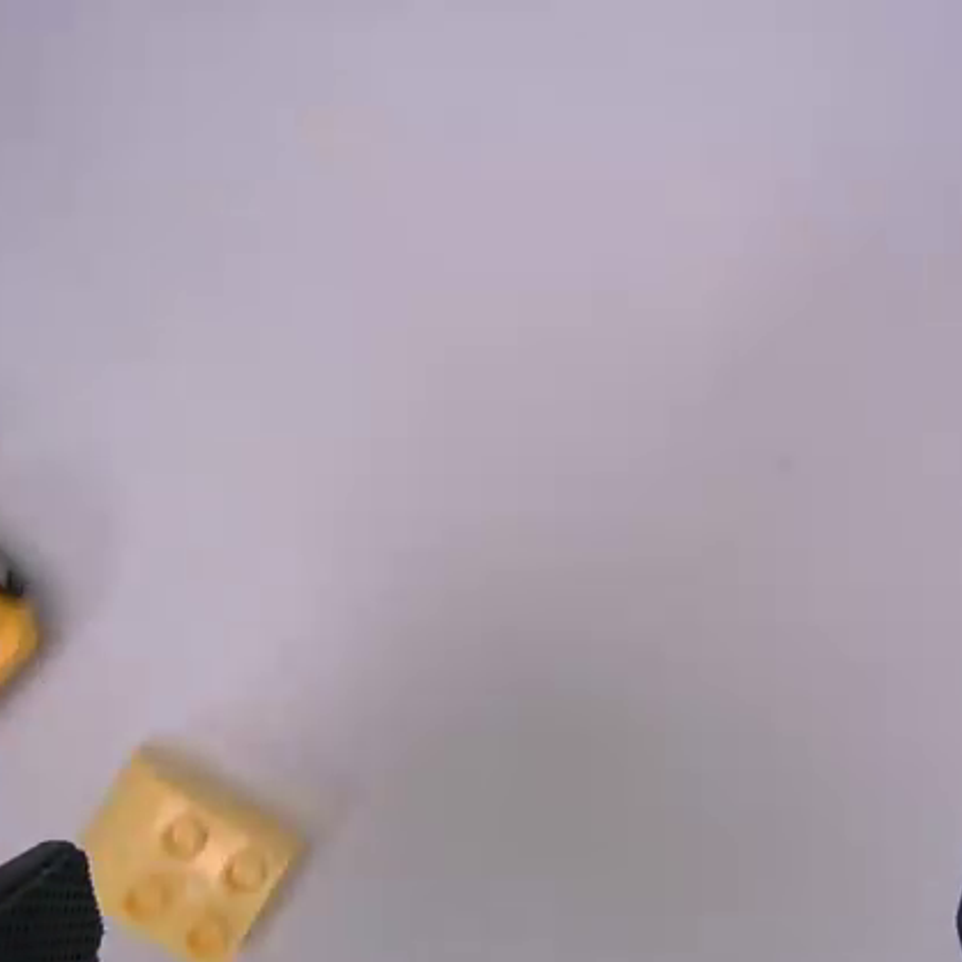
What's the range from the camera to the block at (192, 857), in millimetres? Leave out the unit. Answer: 203
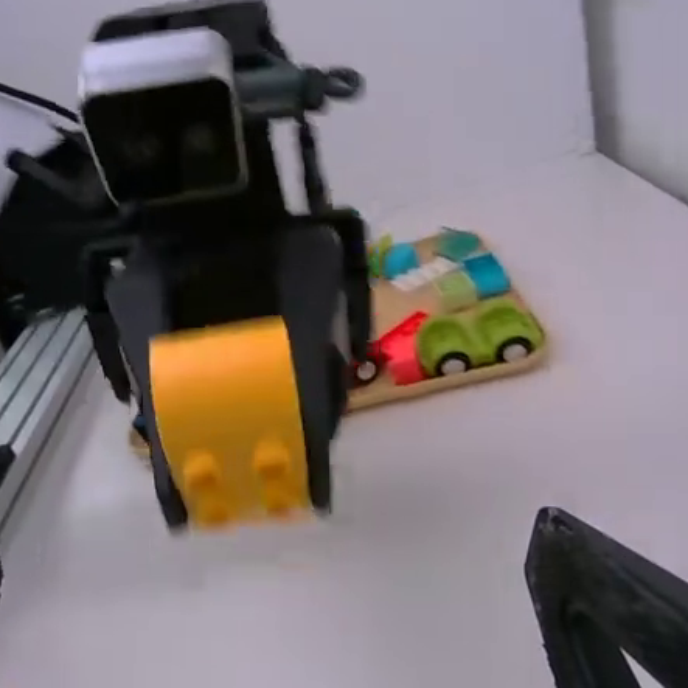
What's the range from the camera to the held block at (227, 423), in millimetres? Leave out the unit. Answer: 137
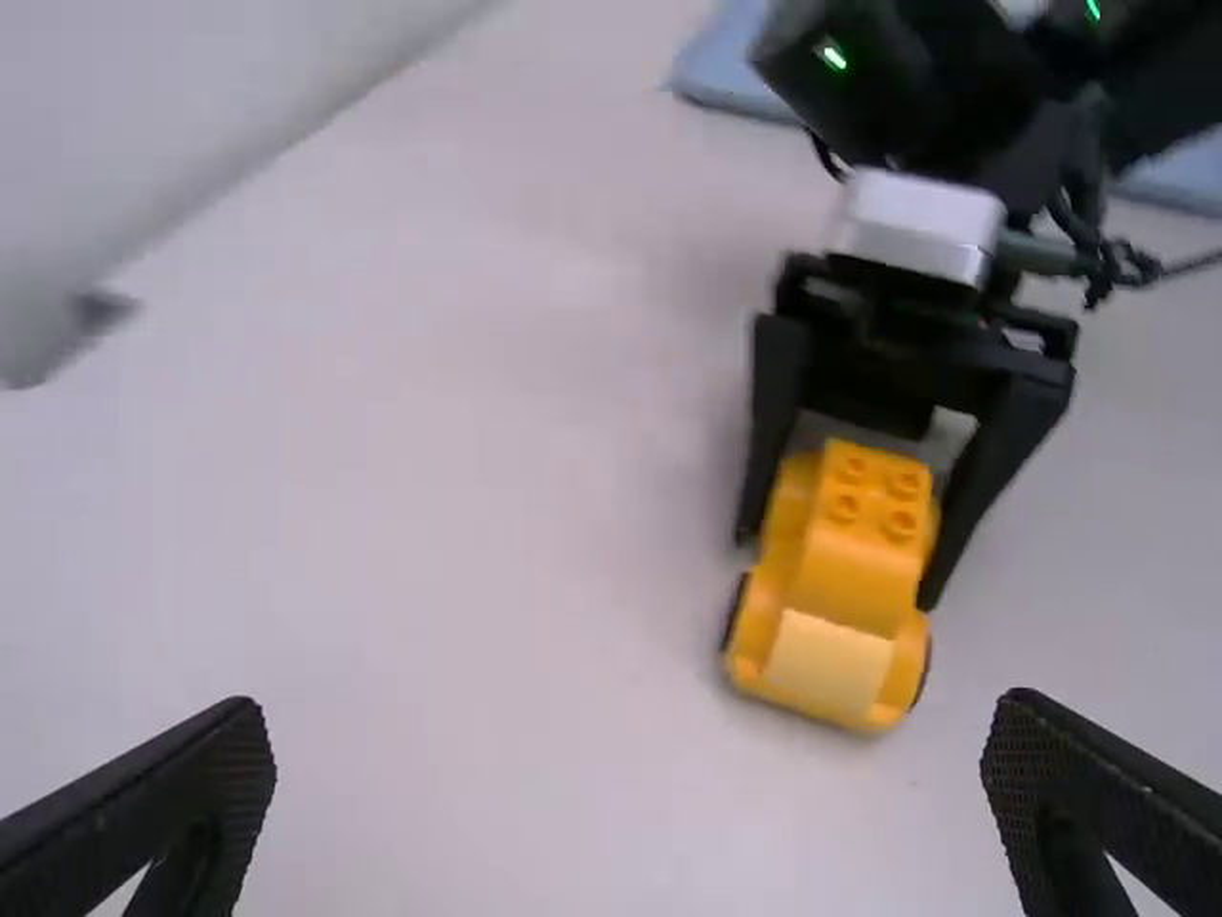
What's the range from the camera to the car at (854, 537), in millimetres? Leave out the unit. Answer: 218
